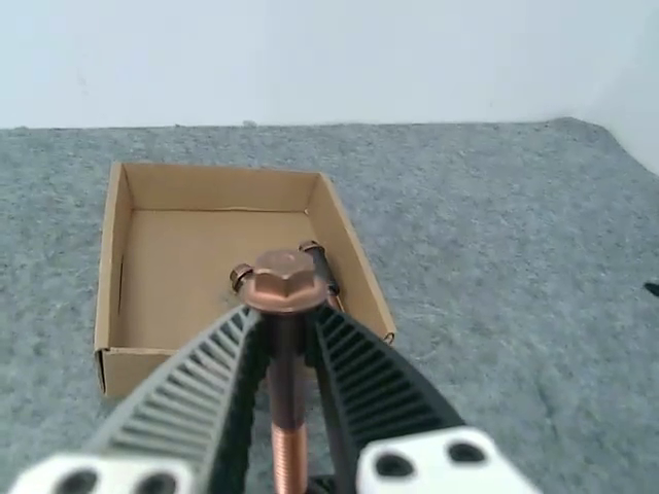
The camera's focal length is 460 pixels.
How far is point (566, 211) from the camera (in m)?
0.475
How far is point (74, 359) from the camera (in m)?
0.241
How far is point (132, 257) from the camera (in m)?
0.301
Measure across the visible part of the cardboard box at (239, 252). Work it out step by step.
True span ≈ 16.2 cm
Edges: (99, 284), (352, 227)
Apparent span = √((352 - 99)² + (284 - 227)²) = 259 px
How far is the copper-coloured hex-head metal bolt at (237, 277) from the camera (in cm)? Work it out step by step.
True span ≈ 1.7 cm
Edges: (231, 287), (247, 264)
Apparent span = √((247 - 231)² + (287 - 264)²) = 28 px
Depth = focal length · true span / apparent span = 460 · 1.7 / 28 = 27.9 cm
